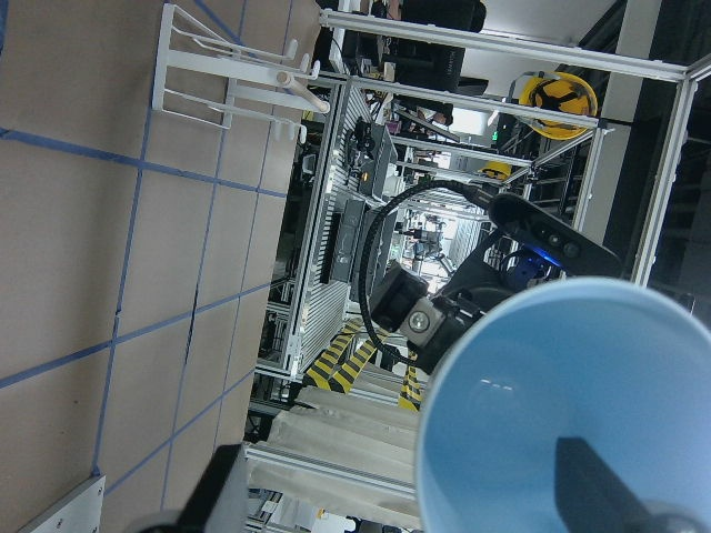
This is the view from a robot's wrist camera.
Question: in the picture how much farther away the point at (x=327, y=37) is than the point at (x=130, y=392)
(a) 912 millimetres
(b) 1463 millimetres
(c) 569 millimetres
Answer: a

Question: Compared to the point at (x=622, y=365), how much farther from the lens is the point at (x=24, y=159)?
(a) 97 millimetres
(b) 549 millimetres
(c) 173 millimetres
(d) 308 millimetres
Answer: d

Question: need distance the point at (x=266, y=271) to the point at (x=661, y=415)
(a) 4678 millimetres
(b) 1200 millimetres
(c) 2370 millimetres
(d) 9235 millimetres
Answer: b

Question: Less than 90 millimetres between the lens and the point at (x=516, y=317)?
(a) No
(b) Yes
Answer: a

Question: Does the point at (x=266, y=271) sit beyond the 2000 millimetres mark from the camera?
(a) Yes
(b) No
Answer: b

